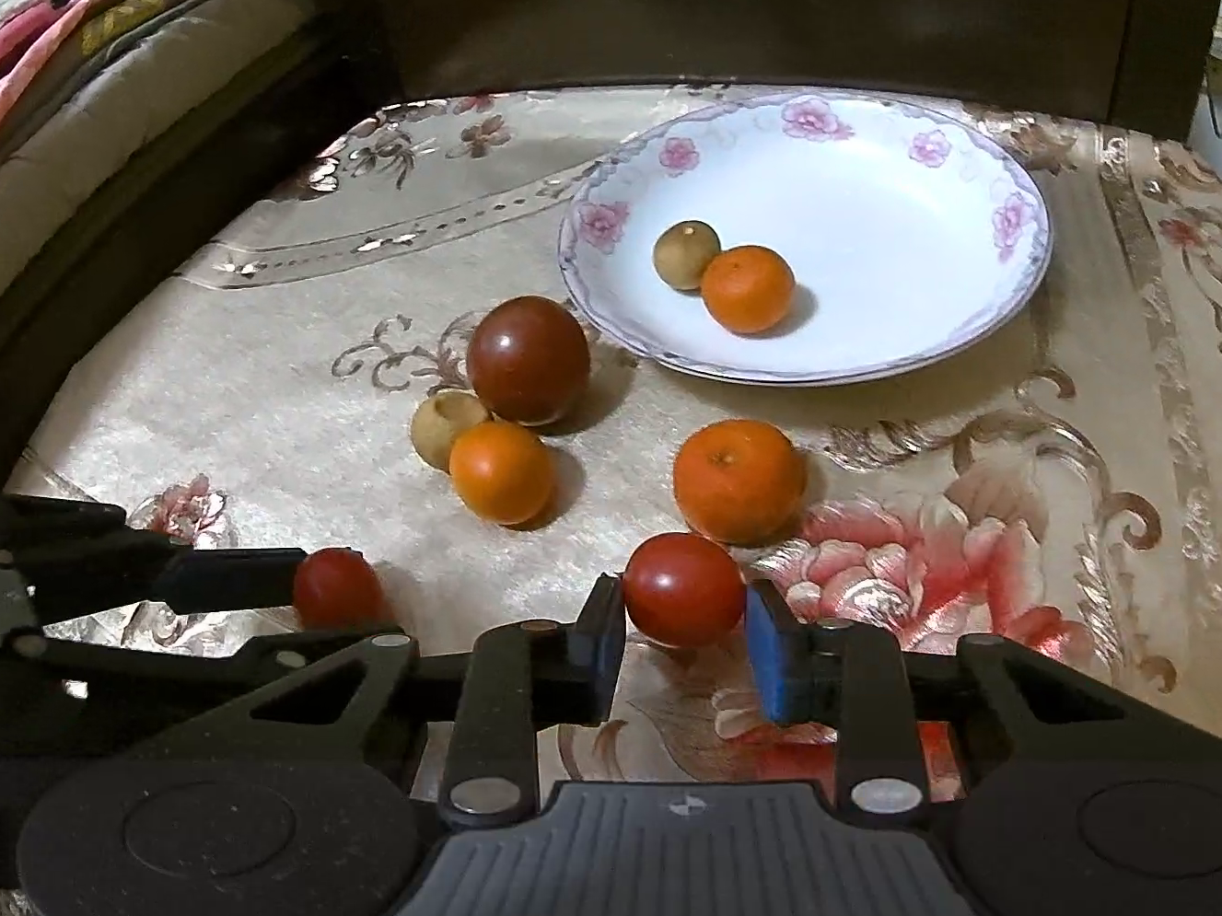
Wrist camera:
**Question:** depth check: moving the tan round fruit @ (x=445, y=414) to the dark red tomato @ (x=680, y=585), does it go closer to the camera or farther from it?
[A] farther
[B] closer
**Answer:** B

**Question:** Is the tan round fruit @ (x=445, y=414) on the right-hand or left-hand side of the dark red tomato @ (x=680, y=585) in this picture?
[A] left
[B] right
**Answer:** A

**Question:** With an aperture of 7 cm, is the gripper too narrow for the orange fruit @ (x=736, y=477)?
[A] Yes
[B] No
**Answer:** B

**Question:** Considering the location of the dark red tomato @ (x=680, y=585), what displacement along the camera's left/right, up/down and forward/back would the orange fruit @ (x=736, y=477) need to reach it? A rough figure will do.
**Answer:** left 1 cm, down 2 cm, back 4 cm

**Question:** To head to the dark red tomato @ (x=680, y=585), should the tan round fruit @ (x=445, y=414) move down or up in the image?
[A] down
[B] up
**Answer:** A

